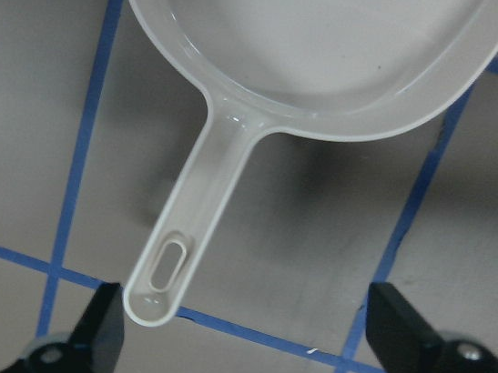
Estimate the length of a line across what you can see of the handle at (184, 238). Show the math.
Physical size ≈ 16.0 cm
Edge pixels: (145, 325), (245, 106)
Size in pixels = sqrt((245 - 145)^2 + (325 - 106)^2) = 241 px
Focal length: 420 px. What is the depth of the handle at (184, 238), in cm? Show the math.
Depth = focal length * physical size / size in pixels = 420 * 16.0 / 241 = 27.9 cm
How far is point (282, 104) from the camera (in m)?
0.282
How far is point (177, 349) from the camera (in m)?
0.326
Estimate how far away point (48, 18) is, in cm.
29.9
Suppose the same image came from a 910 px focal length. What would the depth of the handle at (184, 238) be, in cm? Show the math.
Depth = focal length * physical size / size in pixels = 910 * 16.0 / 241 = 60.4 cm
